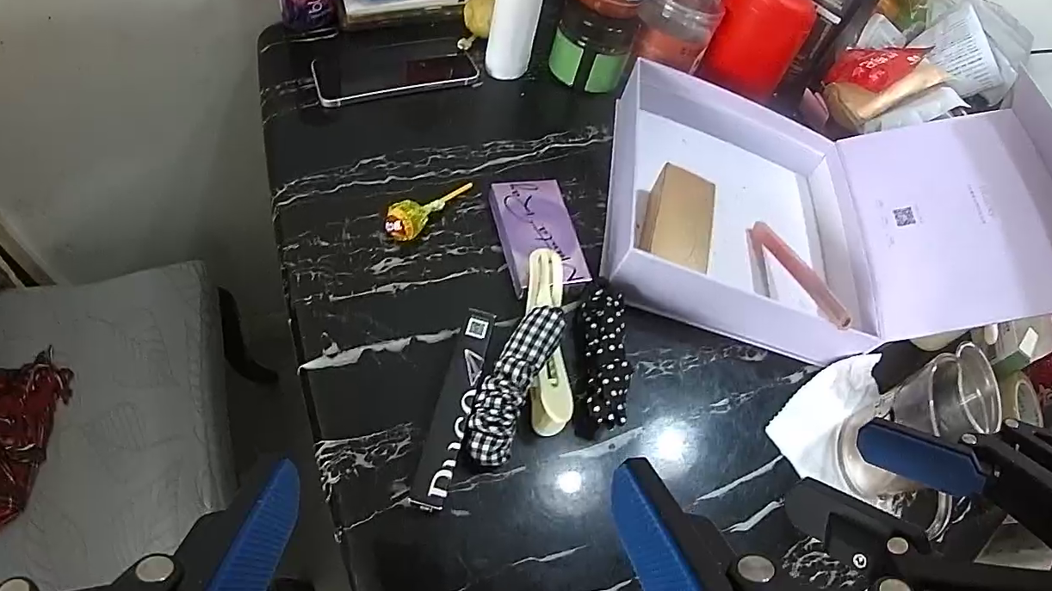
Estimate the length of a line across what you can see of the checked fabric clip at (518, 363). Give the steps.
True size: about 9.5 cm
Edge pixels: (476, 462), (544, 306)
Apparent size = sqrt((544 - 476)^2 + (462 - 306)^2) = 170 px
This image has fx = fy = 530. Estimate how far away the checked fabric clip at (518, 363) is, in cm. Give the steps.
Distance from the camera = focal length * true size / apparent size = 530 * 9.5 / 170 = 29.6 cm
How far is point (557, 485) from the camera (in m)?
0.295
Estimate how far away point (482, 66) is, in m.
0.456
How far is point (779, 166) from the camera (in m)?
0.438
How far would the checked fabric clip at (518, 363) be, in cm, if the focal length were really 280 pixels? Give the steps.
Distance from the camera = focal length * true size / apparent size = 280 * 9.5 / 170 = 15.6 cm
